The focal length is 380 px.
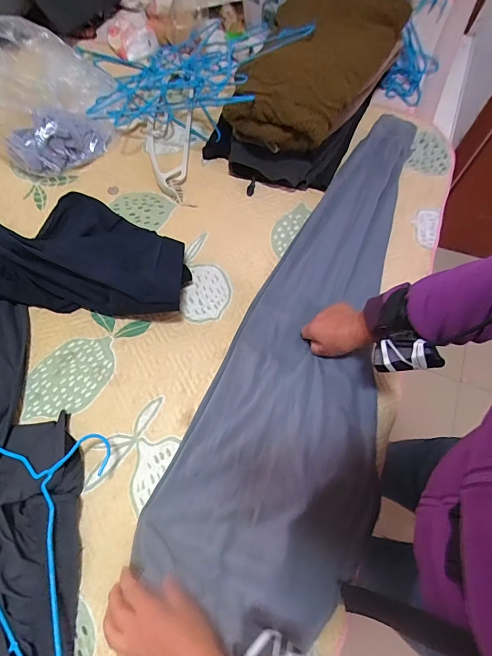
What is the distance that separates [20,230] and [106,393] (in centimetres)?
41.7

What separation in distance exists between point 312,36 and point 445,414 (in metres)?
0.89

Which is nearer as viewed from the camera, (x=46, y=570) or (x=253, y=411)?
(x=46, y=570)

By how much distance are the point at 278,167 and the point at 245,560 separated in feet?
2.27

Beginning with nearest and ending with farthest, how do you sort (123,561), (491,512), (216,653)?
(491,512) < (216,653) < (123,561)

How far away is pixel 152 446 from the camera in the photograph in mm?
548

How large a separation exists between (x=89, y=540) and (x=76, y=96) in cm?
89.5

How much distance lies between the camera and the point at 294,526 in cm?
47.4

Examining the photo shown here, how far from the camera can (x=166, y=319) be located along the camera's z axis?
2.139 ft

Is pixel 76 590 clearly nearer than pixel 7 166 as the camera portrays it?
Yes

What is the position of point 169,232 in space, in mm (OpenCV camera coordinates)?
(-154, -182, 743)

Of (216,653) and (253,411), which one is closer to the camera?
(216,653)

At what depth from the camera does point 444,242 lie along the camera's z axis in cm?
161.6

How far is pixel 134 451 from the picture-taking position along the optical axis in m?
0.54

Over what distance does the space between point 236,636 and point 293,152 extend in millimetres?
779

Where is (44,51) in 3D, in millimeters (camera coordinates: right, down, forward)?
(-410, -550, 772)

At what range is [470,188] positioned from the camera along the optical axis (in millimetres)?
1412

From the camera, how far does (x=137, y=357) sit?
0.62 m

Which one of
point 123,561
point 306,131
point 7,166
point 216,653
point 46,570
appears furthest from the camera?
point 7,166

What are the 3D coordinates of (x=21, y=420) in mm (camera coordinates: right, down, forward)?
(-354, 146, 549)

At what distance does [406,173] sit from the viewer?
80.8 cm

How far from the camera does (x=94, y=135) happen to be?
81.8 cm

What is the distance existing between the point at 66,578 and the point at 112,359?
0.32 metres
